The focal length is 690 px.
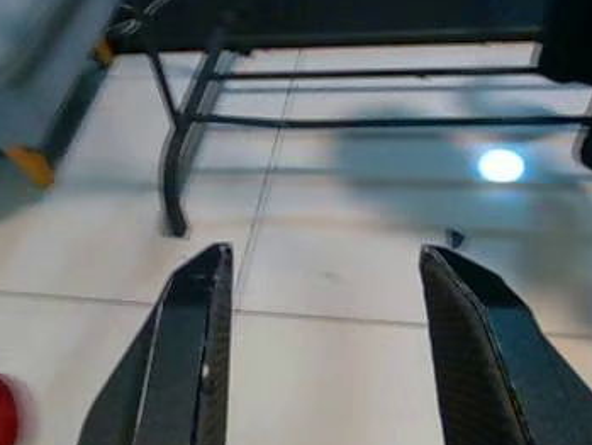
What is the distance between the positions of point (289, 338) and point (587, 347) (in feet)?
1.23

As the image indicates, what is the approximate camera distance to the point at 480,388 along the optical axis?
82 millimetres

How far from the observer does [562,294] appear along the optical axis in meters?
0.92

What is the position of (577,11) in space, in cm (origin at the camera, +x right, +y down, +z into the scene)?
(32.7, -24.6, 78.6)

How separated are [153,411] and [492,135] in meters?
1.11

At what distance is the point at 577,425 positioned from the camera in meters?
0.07

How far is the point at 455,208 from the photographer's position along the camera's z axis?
40.62 inches

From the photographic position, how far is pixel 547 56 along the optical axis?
2.875 feet

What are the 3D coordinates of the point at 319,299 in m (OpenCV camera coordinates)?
(0.032, 0.106, 0.960)

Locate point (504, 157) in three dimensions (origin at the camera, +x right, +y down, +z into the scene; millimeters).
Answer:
(329, -105, 1084)

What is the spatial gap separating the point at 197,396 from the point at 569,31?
85.2 cm

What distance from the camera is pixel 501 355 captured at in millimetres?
82

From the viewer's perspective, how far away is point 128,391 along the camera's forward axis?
0.250 ft

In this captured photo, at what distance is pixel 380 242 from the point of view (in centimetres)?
101.1

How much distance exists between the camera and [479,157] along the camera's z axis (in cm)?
109.2
